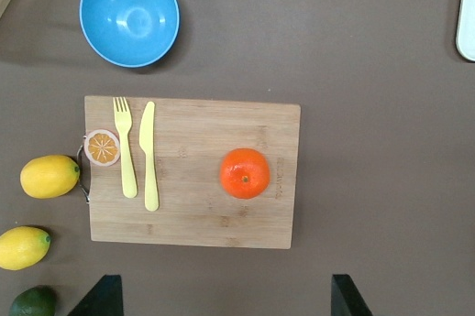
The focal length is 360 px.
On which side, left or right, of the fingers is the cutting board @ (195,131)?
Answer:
Left.
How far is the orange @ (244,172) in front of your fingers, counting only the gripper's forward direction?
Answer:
Approx. 33.6 cm.
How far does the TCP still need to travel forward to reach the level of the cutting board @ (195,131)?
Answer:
Approx. 38.9 cm.
